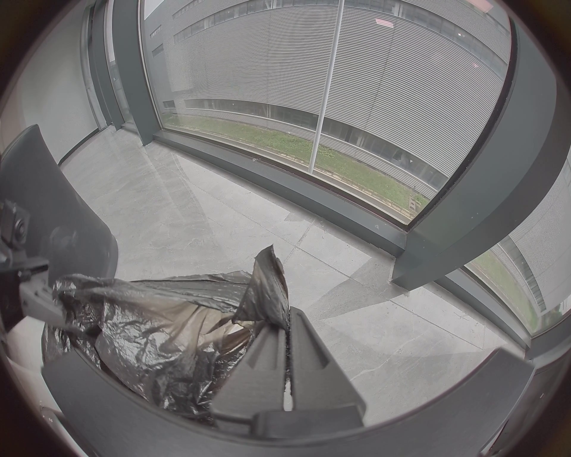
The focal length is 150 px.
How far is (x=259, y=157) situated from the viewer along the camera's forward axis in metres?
0.520

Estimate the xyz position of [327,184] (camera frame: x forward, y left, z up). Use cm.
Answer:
(45.4, -12.9, 13.7)

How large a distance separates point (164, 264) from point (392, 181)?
625mm

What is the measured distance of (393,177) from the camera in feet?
1.083

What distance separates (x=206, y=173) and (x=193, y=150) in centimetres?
17.5

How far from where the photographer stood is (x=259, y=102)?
376 millimetres

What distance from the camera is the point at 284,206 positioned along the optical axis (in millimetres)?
462

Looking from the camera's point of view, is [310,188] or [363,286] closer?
[363,286]

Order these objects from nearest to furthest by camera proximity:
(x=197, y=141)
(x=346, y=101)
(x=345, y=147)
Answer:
(x=346, y=101) → (x=345, y=147) → (x=197, y=141)

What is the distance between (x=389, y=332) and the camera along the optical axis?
274 millimetres

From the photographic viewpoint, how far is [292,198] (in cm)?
46.1

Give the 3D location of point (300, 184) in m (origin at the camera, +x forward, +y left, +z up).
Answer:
(0.457, -0.047, 0.134)

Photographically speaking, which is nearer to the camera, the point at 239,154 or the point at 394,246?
the point at 394,246

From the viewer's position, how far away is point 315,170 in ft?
1.478

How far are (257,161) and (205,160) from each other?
256mm

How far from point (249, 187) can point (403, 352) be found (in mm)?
635

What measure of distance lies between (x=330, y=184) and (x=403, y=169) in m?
0.207

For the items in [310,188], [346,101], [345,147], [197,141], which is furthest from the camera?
[197,141]

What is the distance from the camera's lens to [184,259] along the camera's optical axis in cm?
34.6

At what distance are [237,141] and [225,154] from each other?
67 mm

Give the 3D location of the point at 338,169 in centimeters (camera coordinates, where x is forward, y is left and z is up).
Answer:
(40.8, -15.2, 16.8)

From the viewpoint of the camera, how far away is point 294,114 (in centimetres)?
36.1

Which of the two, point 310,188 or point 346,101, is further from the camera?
point 310,188
